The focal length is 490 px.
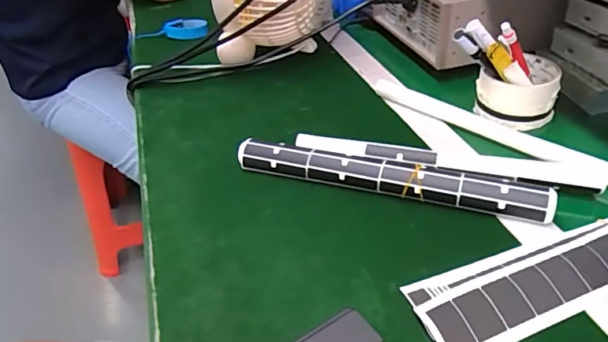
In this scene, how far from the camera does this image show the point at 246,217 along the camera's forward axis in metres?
0.462

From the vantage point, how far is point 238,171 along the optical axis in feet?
1.710

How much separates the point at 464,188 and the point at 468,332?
14.1cm

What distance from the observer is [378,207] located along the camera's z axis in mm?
460

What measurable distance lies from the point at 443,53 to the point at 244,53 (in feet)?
0.944

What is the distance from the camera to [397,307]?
371 millimetres

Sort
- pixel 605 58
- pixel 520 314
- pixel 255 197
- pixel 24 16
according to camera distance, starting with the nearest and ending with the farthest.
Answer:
pixel 520 314, pixel 255 197, pixel 605 58, pixel 24 16

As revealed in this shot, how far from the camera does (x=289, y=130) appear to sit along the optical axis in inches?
22.84

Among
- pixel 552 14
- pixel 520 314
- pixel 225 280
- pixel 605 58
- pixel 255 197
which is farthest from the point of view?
pixel 552 14

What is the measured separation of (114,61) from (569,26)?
902mm

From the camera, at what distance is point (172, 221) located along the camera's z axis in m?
0.466

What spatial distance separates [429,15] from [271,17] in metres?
0.214

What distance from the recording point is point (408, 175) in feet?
1.501

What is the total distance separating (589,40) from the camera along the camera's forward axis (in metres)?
0.582

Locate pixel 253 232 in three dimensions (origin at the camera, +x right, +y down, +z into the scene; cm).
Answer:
(-4.6, 5.6, 44.6)

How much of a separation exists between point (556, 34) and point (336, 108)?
29.6 centimetres

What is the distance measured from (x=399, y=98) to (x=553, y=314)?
1.070 feet

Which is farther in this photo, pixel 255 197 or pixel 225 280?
pixel 255 197

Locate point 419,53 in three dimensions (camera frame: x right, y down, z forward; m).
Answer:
(0.163, -0.166, 0.687)

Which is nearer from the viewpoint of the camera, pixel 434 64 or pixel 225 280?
pixel 225 280

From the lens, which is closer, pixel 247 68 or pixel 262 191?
pixel 262 191

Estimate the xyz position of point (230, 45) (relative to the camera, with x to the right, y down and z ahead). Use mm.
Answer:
(-104, -178, 694)

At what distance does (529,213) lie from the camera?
1.385 ft
